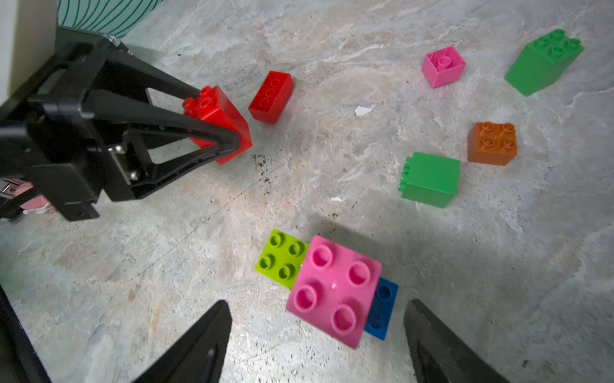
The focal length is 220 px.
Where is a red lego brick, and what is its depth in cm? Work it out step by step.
Position in the image: (271, 97)
Opposite edges: (259, 120), (284, 73)
Size in pixels = sqrt((284 - 259)**2 + (120 - 73)**2) = 53 px
True size ~ 6.9 cm
Depth = focal length * true size / size in pixels = 220 * 6.9 / 53 = 28.6 cm
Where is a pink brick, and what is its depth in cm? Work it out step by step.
Position in the image: (333, 291)
Opposite edges: (297, 276), (370, 306)
Size in pixels = sqrt((370 - 297)**2 + (306 - 276)**2) = 79 px
True size ~ 3.2 cm
Depth = focal length * true size / size in pixels = 220 * 3.2 / 79 = 8.9 cm
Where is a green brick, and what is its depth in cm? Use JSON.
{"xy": [548, 55], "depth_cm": 20.7}
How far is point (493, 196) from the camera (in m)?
0.203
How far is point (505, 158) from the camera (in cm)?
20.3
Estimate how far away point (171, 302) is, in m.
0.214
